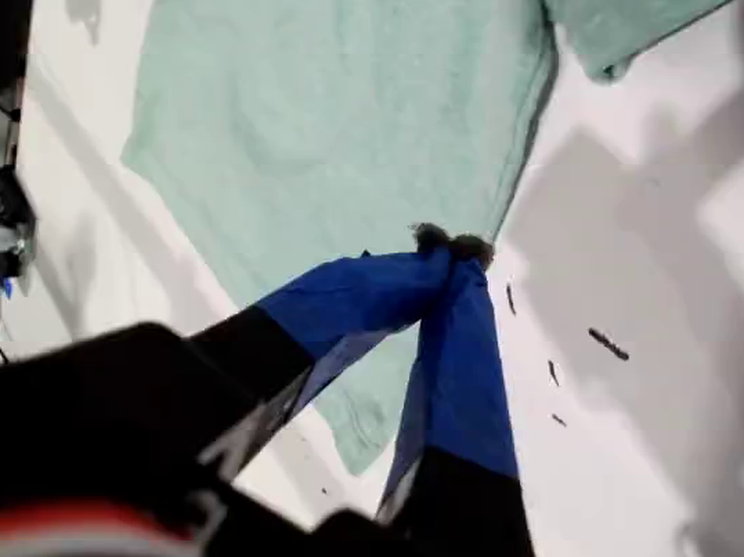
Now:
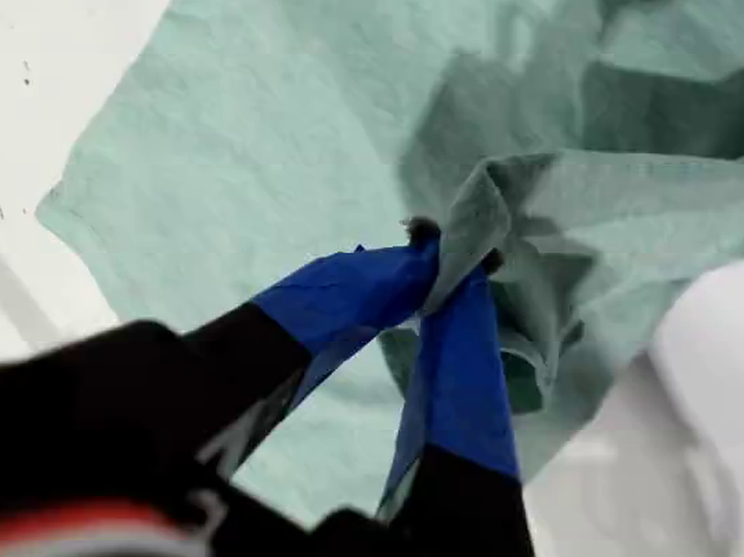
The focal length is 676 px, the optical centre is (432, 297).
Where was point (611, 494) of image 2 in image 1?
[648, 168]
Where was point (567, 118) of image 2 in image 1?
out of view
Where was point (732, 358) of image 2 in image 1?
out of view
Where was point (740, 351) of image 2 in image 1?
out of view
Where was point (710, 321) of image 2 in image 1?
out of view
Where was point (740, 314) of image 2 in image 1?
out of view
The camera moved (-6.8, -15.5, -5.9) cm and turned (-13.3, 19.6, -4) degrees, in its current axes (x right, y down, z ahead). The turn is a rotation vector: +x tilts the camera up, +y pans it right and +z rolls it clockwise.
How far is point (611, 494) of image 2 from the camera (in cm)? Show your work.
Match in image 1: (648, 168)
Lens distortion: small
With the camera's turn undone = (648, 168) rotated by (13.3, -19.6, 4) degrees = (430, 13)
Parallax in y = 13 - 494 = -481 px
Pixels from centre = 13 - 297 = -284 px
Depth = (focal length * move down - pixels from centre * move ahead) / parallax = (676 * (-15.5) - (-284) * (-5.9)) / (-481) = (-10478 - 1675.6) / (-481) = -12153.6 / (-481) = 25.3 cm
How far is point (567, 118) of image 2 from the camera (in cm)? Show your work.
Match in image 1: out of view, so can't triangulate
Depth ≈ 22.3 cm
